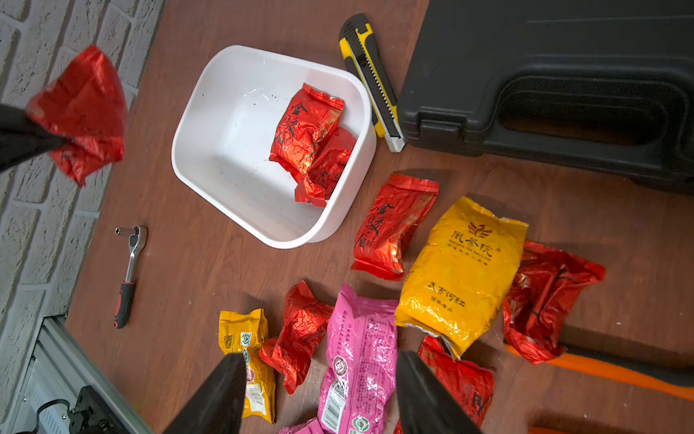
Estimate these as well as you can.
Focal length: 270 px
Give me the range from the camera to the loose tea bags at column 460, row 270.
It's roughly 21.4 centimeters from the lens.

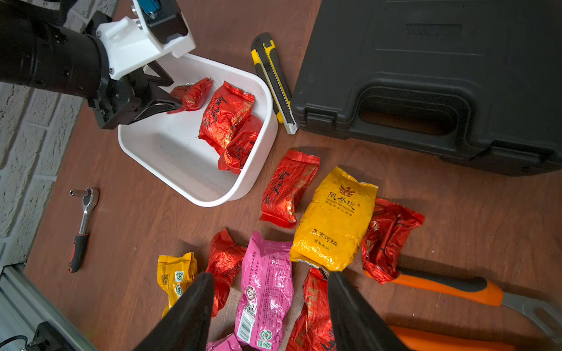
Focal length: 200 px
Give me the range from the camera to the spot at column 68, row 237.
It's roughly 40.9 centimeters from the lens.

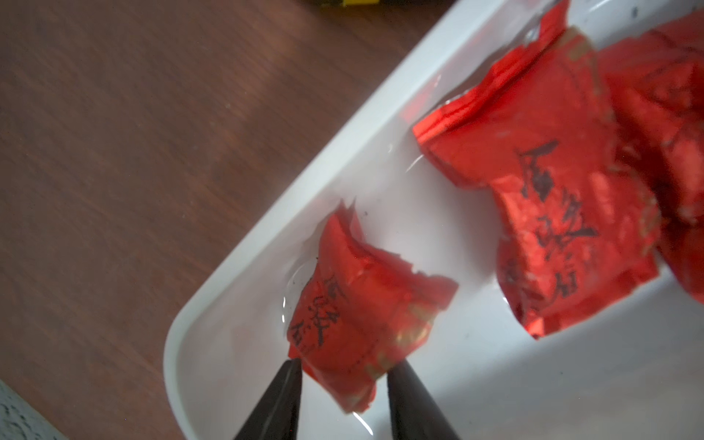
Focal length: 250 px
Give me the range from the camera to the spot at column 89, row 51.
It's roughly 14.6 centimeters from the lens.

